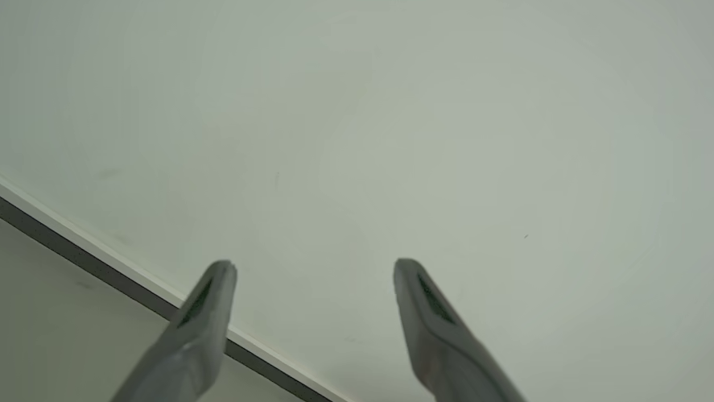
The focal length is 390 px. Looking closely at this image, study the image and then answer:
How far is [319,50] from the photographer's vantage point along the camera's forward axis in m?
0.57

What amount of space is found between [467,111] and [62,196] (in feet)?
2.18

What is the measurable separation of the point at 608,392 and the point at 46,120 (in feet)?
4.35

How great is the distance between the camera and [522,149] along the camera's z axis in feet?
2.23

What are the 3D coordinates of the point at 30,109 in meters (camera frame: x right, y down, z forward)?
(-0.482, -0.140, 0.531)

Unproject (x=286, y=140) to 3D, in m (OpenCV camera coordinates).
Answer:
(-0.109, -0.093, 0.613)

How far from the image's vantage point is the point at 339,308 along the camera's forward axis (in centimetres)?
77.1

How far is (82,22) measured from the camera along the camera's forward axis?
501mm

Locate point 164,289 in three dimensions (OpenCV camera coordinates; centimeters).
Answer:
(-36.1, 16.5, 68.7)

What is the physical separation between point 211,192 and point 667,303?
0.96 metres

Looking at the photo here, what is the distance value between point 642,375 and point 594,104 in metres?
0.73

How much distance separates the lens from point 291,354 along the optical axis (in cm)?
81.1

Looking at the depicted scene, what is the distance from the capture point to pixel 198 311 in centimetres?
8.3

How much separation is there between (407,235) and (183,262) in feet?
1.34

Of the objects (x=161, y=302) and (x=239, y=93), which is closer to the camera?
(x=239, y=93)

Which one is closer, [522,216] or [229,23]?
[229,23]

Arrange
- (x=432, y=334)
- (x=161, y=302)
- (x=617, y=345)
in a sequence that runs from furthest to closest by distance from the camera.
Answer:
(x=617, y=345), (x=161, y=302), (x=432, y=334)

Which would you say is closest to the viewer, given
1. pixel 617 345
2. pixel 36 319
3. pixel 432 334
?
pixel 432 334

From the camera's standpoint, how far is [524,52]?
0.61m

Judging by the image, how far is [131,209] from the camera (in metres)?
0.62

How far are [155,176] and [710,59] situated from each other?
0.87 meters

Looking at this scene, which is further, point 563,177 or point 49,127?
point 563,177

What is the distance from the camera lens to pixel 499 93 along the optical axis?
0.63 meters
